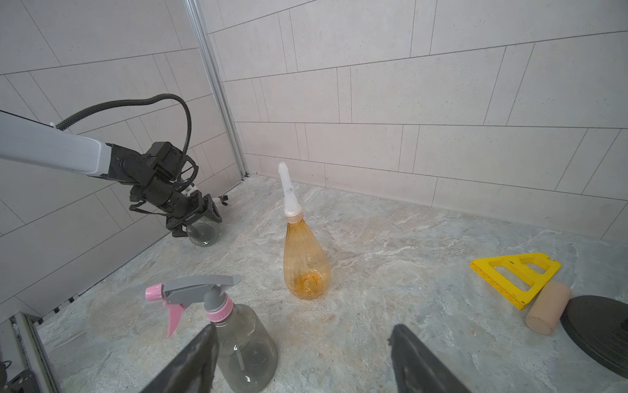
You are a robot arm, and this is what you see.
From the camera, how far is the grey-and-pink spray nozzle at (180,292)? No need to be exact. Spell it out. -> Nine inches
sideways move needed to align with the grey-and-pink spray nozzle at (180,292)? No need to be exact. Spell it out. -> Left by five inches
